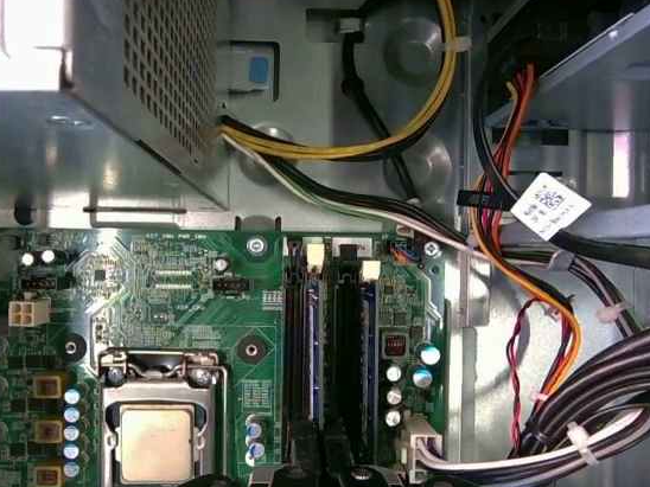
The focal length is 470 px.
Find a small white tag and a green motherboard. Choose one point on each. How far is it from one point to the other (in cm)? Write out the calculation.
Small white tag: at (547, 206), depth ≈ 11.8 cm
Green motherboard: at (83, 354), depth ≈ 19.2 cm
Gap across the image ≈ 15.9 cm
Depth gap = 19.2 − 11.8 = 7.4 cm
Distance = √(gap across the image² + depth gap²) = √(15.9² + 7.4²) = 17.5 cm
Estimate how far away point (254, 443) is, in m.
0.193
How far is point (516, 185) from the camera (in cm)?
20.1
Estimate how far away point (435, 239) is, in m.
0.193
